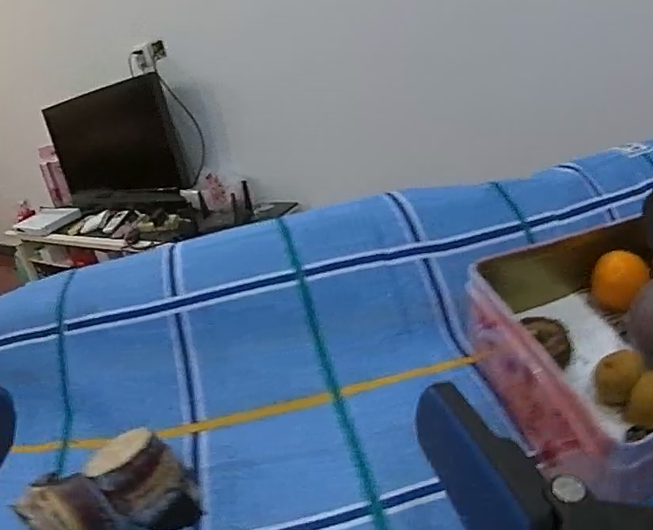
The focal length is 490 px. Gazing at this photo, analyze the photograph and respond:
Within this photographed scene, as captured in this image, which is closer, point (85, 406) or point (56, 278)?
point (85, 406)

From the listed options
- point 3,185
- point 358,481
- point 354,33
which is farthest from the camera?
point 3,185

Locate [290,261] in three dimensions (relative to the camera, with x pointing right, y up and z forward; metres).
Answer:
(-0.022, 0.002, 0.303)

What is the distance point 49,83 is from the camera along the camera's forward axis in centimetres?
199.5

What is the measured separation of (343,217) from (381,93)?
1.125 m

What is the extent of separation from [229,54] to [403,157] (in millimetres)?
677

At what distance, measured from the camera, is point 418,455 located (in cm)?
21.0

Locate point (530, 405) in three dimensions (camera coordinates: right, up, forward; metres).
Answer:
(0.096, -0.062, 0.201)

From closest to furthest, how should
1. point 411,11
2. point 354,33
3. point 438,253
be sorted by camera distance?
1. point 438,253
2. point 411,11
3. point 354,33

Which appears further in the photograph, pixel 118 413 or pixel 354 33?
pixel 354 33

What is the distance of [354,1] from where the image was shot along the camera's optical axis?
1233 mm

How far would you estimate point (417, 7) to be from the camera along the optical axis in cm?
116.7

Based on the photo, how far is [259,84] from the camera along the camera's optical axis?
4.939ft

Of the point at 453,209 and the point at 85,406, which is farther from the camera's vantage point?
the point at 453,209

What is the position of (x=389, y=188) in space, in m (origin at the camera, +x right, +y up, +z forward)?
(0.199, 0.230, 1.471)

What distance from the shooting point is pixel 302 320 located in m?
0.286

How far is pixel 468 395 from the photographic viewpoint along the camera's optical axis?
0.785 feet

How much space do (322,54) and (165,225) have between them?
773 mm

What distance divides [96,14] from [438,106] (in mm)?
1440

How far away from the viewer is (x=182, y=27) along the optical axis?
1520 mm

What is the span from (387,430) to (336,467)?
0.032 m

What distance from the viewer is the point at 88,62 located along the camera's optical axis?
1.812 m

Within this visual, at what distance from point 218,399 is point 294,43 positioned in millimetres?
1347
